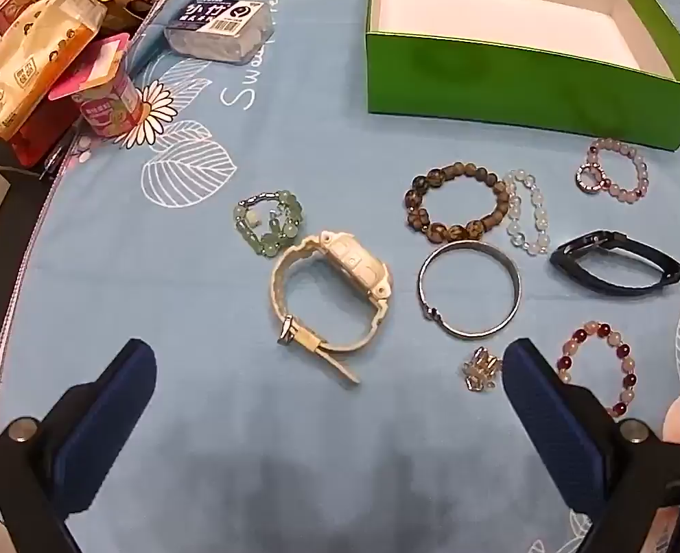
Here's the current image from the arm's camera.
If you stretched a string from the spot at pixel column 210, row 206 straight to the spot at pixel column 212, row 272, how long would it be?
about 1.9in

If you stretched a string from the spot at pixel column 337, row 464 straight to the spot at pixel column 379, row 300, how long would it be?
about 3.5in

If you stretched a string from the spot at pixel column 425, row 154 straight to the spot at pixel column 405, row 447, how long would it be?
about 7.4in

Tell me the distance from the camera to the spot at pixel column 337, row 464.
about 8.1in

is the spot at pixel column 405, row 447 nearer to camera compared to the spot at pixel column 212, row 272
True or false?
true

